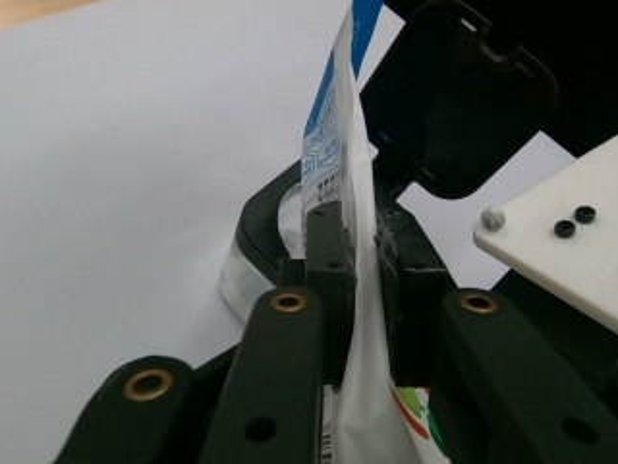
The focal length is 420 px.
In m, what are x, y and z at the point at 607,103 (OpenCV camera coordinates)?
(0.421, -0.181, 0.580)

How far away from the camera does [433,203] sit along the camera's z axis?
33.6 centimetres

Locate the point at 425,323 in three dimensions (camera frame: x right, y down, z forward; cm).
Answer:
(2.3, 1.8, 8.3)

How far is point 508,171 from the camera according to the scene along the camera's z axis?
0.389 meters

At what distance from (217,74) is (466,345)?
32.1 cm

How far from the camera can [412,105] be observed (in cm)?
19.7

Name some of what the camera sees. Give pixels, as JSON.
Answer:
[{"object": "white plastic pouch", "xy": [350, 174]}]

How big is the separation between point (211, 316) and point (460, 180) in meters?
0.151

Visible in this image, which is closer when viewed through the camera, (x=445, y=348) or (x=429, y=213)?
(x=445, y=348)

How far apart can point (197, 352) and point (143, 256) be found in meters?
0.064

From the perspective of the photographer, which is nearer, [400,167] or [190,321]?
[400,167]

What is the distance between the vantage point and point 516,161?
1.314 feet

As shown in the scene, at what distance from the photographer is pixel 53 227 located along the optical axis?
23.5cm

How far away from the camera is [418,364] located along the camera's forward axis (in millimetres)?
85

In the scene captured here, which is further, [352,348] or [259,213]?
[259,213]

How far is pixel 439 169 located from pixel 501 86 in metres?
0.045

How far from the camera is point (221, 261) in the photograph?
0.256 meters

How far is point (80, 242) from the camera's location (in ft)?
0.771
